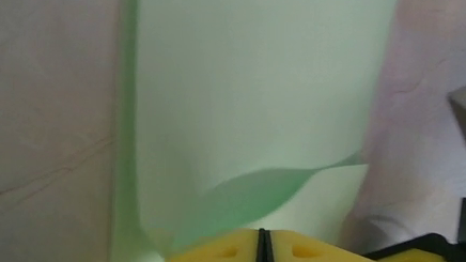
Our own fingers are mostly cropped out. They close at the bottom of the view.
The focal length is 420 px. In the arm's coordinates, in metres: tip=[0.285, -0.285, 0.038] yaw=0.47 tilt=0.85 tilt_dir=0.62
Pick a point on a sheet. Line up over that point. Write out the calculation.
Sheet: pixel (267, 16)
Spot straight below the gripper: (207, 216)
Error right in the image: about 0.021 m
Error up in the image: about 0.048 m
Image right, in the arm's axes = (cos(yaw), sin(yaw)) = (cos(0.47), sin(0.47)) = (0.892, 0.453)
Image up, in the arm's axes = (-sin(yaw), cos(yaw)) = (-0.453, 0.892)
Move = error right * image right + error up * image up = 0.021 * (0.892, 0.453) + 0.048 * (-0.453, 0.892) = (-0.003, 0.052) m
Target = tip + move = (0.285, -0.285) + (-0.003, 0.052) = (0.282, -0.233) m
Distance to move = sqrt((-0.003)^2 + 0.052^2) = 0.052 m
Lined up before moving (within 0.02 m)? 0.052 >= 0.02, so no
